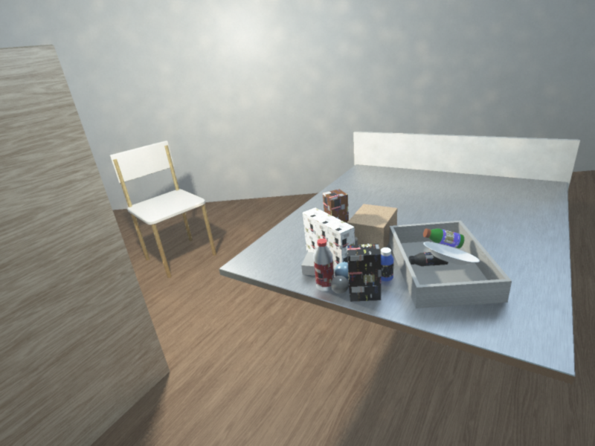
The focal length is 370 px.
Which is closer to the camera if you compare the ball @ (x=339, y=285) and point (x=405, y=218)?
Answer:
the ball @ (x=339, y=285)
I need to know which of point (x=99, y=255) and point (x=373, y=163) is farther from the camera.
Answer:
point (x=373, y=163)
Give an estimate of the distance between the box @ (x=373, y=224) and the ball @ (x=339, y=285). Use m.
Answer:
0.3 m
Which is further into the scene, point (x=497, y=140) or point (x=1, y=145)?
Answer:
point (x=497, y=140)
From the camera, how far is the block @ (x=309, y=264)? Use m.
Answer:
1.3 m
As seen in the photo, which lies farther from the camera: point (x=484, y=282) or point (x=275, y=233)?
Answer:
point (x=275, y=233)
